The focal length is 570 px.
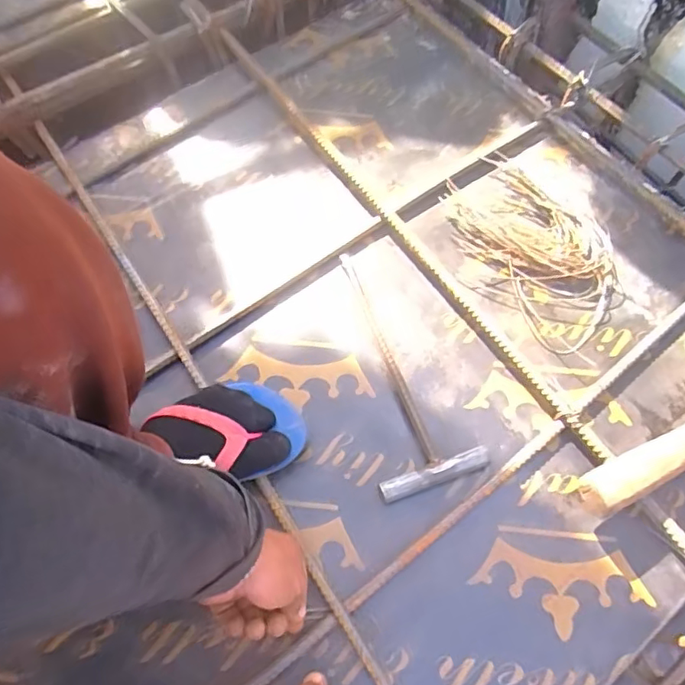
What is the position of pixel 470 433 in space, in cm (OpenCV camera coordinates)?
(13.7, 9.7, 61.5)

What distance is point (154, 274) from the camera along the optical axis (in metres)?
0.684

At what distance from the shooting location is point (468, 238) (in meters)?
0.705

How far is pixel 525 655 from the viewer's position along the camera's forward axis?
0.527m

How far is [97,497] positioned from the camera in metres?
0.280

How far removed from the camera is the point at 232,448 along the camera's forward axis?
538 mm

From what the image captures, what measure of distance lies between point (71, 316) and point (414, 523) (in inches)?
16.12

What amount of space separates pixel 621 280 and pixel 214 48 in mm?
642

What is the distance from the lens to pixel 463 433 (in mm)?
615

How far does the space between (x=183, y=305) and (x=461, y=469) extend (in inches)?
14.14

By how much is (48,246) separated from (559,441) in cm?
52.2

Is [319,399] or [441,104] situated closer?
[319,399]

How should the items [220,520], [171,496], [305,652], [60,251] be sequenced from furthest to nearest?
1. [305,652]
2. [220,520]
3. [171,496]
4. [60,251]

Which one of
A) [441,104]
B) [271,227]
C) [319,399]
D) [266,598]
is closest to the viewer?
[266,598]

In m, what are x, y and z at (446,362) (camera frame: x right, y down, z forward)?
(0.116, 0.023, 0.646)

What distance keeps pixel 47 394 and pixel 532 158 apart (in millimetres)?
677

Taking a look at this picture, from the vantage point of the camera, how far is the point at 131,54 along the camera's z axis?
0.800 meters

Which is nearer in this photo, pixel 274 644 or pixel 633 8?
pixel 274 644

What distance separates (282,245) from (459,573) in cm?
41.5

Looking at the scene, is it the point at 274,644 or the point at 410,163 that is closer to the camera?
the point at 274,644

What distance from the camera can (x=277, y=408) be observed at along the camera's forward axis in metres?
0.586

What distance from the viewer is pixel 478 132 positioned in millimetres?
781

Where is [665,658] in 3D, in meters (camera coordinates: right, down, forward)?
(0.413, 0.404, 0.735)
